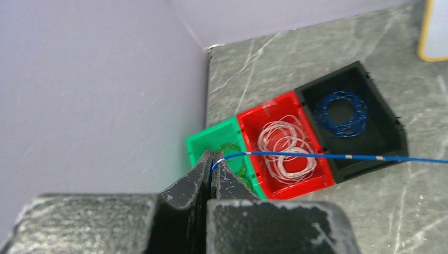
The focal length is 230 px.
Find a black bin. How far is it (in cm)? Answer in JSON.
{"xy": [381, 140], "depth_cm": 41.4}
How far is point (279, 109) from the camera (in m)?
0.454
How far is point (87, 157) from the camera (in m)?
0.301
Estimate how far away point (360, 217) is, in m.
0.398
